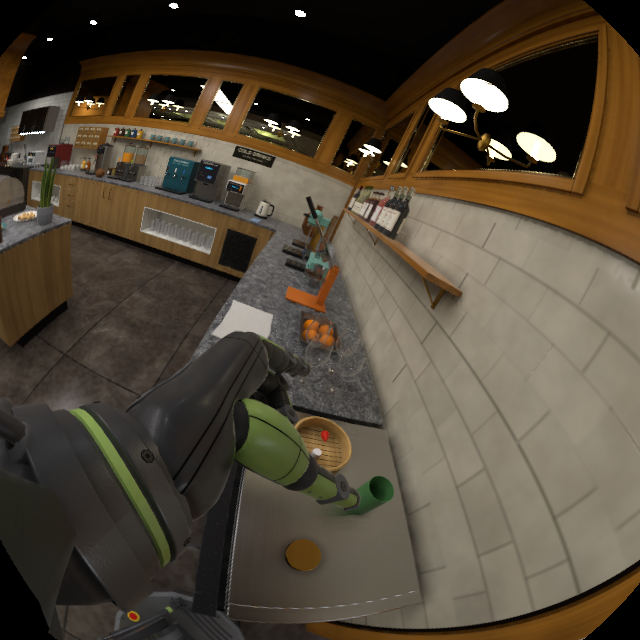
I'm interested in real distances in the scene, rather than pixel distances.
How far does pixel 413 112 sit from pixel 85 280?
12.155 feet

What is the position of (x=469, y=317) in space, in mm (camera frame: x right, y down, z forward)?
(446, -7, 654)

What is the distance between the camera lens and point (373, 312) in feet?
4.394

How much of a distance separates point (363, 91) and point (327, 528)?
3.890m

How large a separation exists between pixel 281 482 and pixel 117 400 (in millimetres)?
1731

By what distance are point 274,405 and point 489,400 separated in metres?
0.569

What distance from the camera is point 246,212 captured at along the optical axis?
2934mm

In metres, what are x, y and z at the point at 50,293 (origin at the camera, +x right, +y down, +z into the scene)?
(-2.082, -0.205, 1.107)

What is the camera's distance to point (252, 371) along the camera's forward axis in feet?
0.369

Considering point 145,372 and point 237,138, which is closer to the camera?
point 145,372

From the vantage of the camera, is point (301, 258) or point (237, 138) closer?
point (301, 258)

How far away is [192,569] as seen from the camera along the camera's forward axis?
2.080ft

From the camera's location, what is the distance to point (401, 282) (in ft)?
3.742

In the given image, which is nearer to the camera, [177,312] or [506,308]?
[506,308]

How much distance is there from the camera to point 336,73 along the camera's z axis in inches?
86.91

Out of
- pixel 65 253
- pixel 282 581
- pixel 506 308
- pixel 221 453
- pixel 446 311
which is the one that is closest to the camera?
pixel 221 453

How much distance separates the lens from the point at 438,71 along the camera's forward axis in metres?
1.127

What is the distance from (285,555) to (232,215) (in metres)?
2.926

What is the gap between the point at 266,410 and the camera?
97 millimetres

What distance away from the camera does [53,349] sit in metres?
1.089

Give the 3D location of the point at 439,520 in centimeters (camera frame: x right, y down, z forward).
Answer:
(30.9, 51.8, 44.5)

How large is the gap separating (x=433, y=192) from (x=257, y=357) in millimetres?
1264

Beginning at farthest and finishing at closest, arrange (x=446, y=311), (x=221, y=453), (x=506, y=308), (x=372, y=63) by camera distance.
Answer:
(x=372, y=63), (x=446, y=311), (x=506, y=308), (x=221, y=453)
